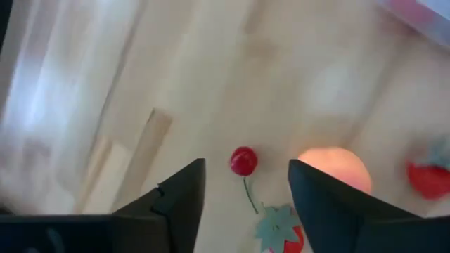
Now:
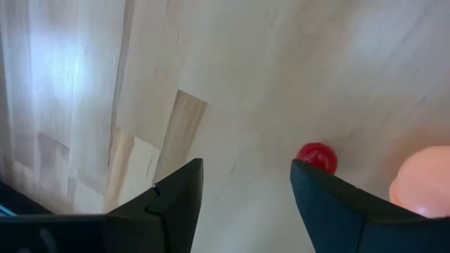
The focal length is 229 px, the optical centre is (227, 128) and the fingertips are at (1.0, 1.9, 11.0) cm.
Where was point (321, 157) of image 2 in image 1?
[248, 157]
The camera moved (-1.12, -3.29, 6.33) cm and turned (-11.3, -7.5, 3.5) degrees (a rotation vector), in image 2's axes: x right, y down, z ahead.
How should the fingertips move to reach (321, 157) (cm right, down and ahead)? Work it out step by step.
Same point in image 1: (248, 157)
Lens distortion: small
Corrected for the turn = (248, 157) rotated by (11.3, 7.5, -3.5) degrees = (279, 109)
Shift in y = 109 - 157 = -48 px
Pixels from centre = 109 - 128 = -19 px
Depth = (focal length * move down - pixels from centre * move ahead) / shift = (229 * (-3.29) - (-19) * 6.33) / (-48) = (-753.41 - (-120.27)) / (-48) = -633.14 / (-48) = 13.2 cm
Right of the camera = (x - centre x) * depth / focal length = (321 - 227) * 13.2 / 229 = 5.4 cm
Down from the camera = (y - centre y) * depth / focal length = (157 - 128) * 13.2 / 229 = 1.7 cm
From the fingertips = (right, down, depth) - fingertips = (5.4, 1.7, 13.2) - (1.0, 1.9, 11.0) = (4.4, -0.2, 2.2) cm
Between the fingers? no
